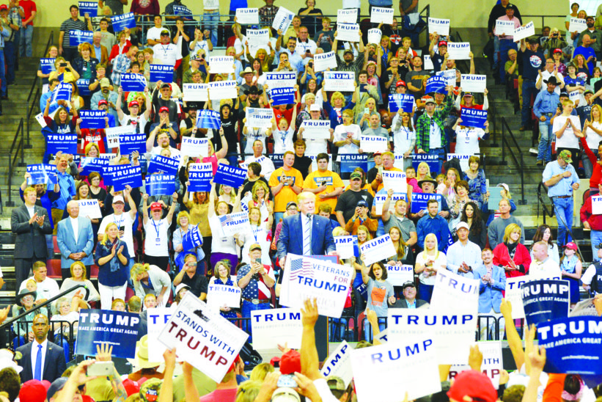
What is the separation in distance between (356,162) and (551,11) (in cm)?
1094

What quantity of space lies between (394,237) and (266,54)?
271 inches

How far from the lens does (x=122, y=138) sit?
15.5m

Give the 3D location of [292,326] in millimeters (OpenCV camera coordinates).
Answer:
(-73, 1048, 7811)

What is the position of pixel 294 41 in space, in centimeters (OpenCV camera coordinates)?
(-13, -323, 1888)

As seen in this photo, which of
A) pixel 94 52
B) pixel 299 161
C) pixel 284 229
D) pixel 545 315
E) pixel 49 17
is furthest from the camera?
pixel 49 17

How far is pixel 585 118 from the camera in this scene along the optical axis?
17.2 metres

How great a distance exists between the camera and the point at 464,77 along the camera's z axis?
17.7m

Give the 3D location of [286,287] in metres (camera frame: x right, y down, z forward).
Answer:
(-0.15, 0.86, 9.36)

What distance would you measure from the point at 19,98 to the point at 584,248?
12427 millimetres

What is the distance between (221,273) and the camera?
12.3 meters

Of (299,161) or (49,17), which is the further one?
(49,17)

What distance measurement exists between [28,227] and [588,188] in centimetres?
951

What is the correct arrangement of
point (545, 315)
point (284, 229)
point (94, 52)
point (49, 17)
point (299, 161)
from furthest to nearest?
point (49, 17) > point (94, 52) > point (299, 161) > point (284, 229) > point (545, 315)

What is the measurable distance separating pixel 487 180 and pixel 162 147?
212 inches

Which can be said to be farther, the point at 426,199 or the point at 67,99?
the point at 67,99

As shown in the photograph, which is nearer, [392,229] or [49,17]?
[392,229]

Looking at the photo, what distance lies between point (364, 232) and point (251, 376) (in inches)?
286

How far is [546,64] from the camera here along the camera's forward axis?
1837 cm

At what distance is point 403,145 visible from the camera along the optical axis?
52.8 ft

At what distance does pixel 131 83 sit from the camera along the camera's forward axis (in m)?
17.5

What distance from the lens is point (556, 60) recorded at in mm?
18640

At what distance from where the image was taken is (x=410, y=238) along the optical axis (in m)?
13.6
